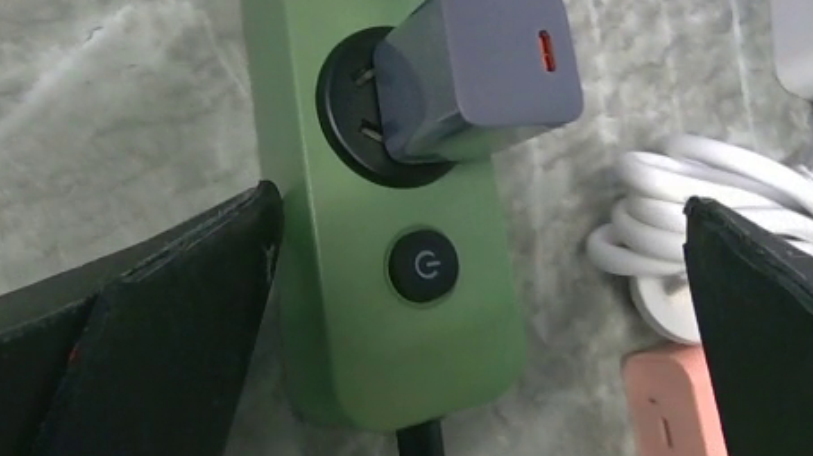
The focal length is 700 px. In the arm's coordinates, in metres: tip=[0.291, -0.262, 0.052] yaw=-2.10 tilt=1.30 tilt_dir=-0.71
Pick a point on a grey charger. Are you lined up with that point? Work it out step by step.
Grey charger: pixel (479, 76)
Spot straight below the gripper: (459, 217)
Error right in the picture ≈ -0.017 m (as if seen from straight overhead; perspective puts the point's pixel right of the landing spot)
Error up in the picture ≈ 0.017 m
Picture right, in the arm's axes = (cos(yaw), sin(yaw)) = (cos(-2.10), sin(-2.10)) = (-0.505, -0.863)
Picture up, in the arm's axes = (-sin(yaw), cos(yaw)) = (0.863, -0.505)
Move = error right * picture right + error up * picture up = -0.017 * (-0.505, -0.863) + 0.017 * (0.863, -0.505) = (0.023, 0.006) m
New position = tip + move = (0.291, -0.262) + (0.023, 0.006) = (0.314, -0.256) m
Distance to move = sqrt(0.023^2 + 0.006^2) = 0.024 m
Lined up (within 0.02 m)? 0.024 >= 0.02, so no
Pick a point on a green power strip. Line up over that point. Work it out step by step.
Green power strip: pixel (378, 362)
Spot straight below the gripper: (459, 217)
Error right in the picture ≈ -0.015 m
Error up in the picture ≈ -0.031 m
Picture right, in the arm's axes = (cos(yaw), sin(yaw)) = (cos(-2.10), sin(-2.10)) = (-0.505, -0.863)
Picture up, in the arm's axes = (-sin(yaw), cos(yaw)) = (0.863, -0.505)
Move = error right * picture right + error up * picture up = -0.015 * (-0.505, -0.863) + (-0.031) * (0.863, -0.505) = (-0.019, 0.029) m
New position = tip + move = (0.291, -0.262) + (-0.019, 0.029) = (0.272, -0.233) m
Distance to move = sqrt((-0.019)^2 + 0.029^2) = 0.035 m
Lined up already (within 0.02 m)? 0.035 >= 0.02, so no
